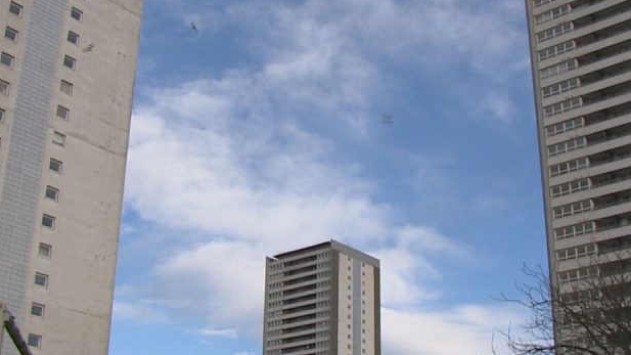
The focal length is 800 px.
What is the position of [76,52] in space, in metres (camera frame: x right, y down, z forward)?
(-20.99, -10.85, 70.45)

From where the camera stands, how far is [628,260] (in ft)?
110

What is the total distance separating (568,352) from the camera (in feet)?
86.2

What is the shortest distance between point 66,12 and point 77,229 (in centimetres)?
1954

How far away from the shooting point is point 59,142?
6679 centimetres

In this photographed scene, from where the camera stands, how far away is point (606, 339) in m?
25.2

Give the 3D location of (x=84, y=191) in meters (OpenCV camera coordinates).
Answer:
(-19.59, 1.25, 67.30)

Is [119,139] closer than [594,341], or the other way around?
[594,341]

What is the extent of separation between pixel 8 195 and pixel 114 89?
14755mm

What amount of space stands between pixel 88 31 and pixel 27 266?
73.7 ft

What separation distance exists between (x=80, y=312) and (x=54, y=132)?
15200 mm

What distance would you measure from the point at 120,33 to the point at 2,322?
66478 millimetres

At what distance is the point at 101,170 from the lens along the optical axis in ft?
227

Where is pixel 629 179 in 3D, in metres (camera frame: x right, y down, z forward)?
(31.24, 0.30, 80.69)

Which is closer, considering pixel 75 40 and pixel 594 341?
pixel 594 341

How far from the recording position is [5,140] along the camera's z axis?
2510 inches

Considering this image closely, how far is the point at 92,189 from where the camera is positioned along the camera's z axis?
6801cm

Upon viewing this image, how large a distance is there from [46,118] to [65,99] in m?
2.73

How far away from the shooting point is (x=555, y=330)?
28484 millimetres

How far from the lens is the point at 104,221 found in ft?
224

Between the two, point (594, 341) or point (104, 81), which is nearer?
point (594, 341)
